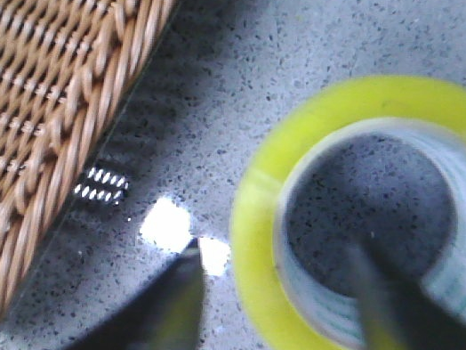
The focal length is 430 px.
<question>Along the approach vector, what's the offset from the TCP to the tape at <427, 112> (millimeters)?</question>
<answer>about 41 millimeters</answer>
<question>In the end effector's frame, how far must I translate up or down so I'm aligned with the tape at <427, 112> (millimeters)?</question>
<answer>31 millimeters up</answer>
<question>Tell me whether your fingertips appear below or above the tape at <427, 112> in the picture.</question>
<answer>below</answer>
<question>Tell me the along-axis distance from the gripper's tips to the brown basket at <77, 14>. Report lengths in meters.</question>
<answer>about 0.095 meters</answer>
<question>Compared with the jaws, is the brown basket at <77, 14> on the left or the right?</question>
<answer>left</answer>
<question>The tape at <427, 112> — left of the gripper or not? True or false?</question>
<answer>false</answer>
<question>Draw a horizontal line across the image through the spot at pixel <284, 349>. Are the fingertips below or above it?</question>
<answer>above</answer>
